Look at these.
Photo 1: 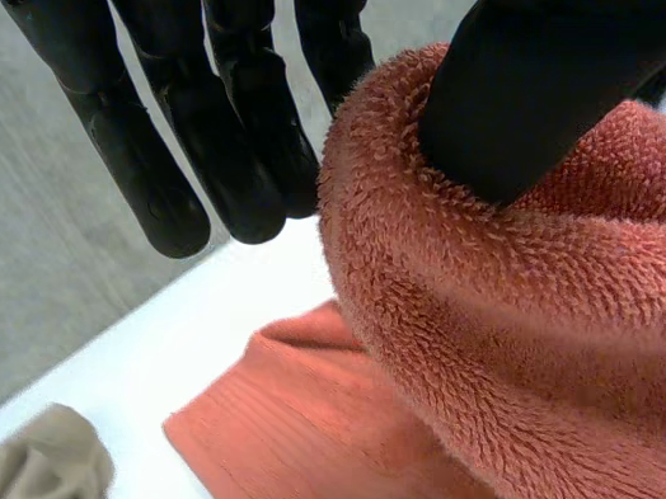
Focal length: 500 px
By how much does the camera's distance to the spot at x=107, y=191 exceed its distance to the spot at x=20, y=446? 10.9 inches
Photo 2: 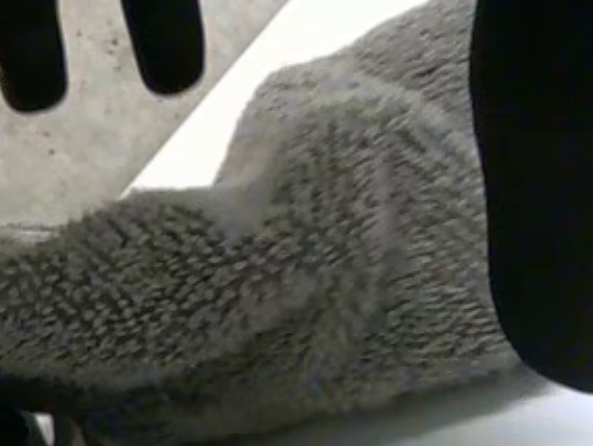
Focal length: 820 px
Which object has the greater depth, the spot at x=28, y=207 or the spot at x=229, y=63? the spot at x=229, y=63
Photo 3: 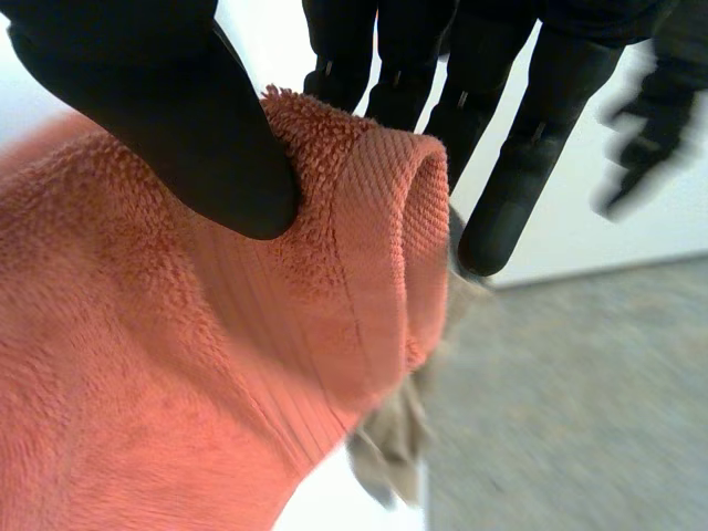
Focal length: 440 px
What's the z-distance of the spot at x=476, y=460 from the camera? 25.2 inches
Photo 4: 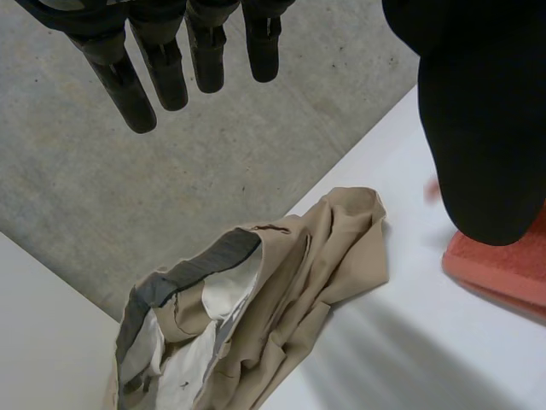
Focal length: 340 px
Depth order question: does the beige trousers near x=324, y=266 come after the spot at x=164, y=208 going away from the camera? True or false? false
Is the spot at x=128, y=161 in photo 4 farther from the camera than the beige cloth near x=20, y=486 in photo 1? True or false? true
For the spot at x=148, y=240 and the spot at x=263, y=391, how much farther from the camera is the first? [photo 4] 13.1 inches
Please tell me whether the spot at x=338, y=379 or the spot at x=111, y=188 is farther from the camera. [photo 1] the spot at x=111, y=188
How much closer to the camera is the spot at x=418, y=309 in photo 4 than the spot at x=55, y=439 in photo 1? 3.3 inches
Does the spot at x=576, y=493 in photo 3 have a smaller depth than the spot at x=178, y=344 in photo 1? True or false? false
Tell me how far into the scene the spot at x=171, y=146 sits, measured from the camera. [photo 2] 22.8 inches
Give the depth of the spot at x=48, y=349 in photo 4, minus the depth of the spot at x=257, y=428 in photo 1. 5.4 inches
